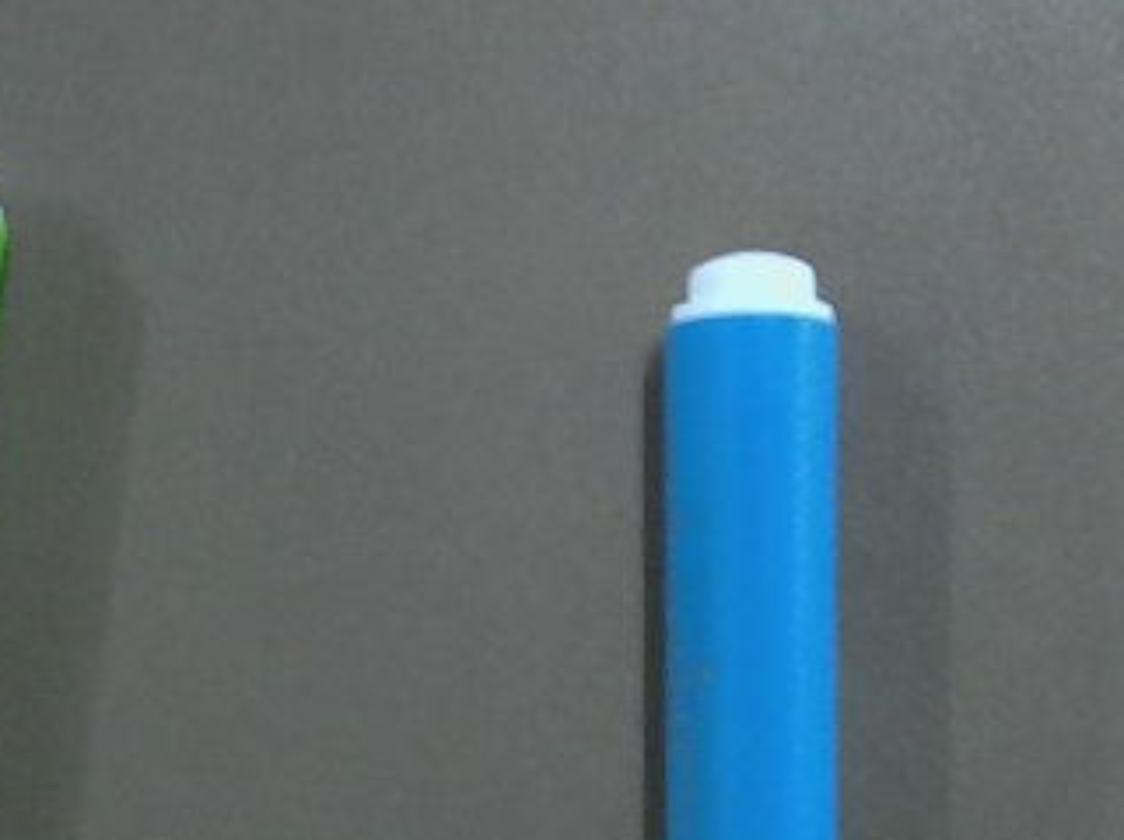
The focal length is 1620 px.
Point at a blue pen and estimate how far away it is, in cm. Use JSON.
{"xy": [751, 386], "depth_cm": 13.6}
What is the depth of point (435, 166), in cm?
15.6
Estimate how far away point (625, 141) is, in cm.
15.6
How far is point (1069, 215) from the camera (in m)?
0.155
